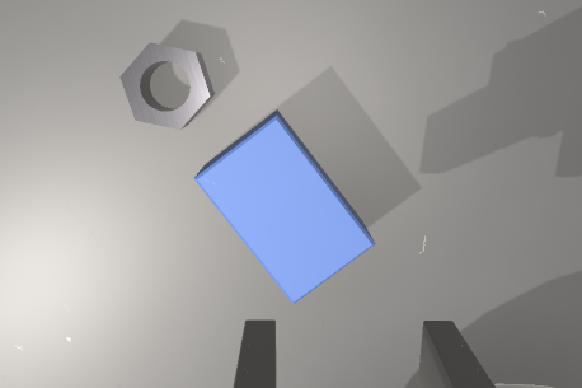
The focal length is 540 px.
Question: Distance between end-effector fingertips and the block at (285, 207)? Report lengths in inches.
Answer: 2.6 inches.

Question: you're the gripper. is the nut at (142, 92) less than 7.4 inches from your fingertips? Reply YES or NO.
Answer: YES.

Question: Tell me the horizontal and vertical moves to align the end effector with the spot at pixel (75, 83). Report lengths in inches.
Answer: 4.2 inches to the left and 2.4 inches up.

Question: Along the gripper's forward direction, how far do the fingertips have left to the spot at pixel (75, 83)? Report lengths in inches.
Answer: 4.0 inches.

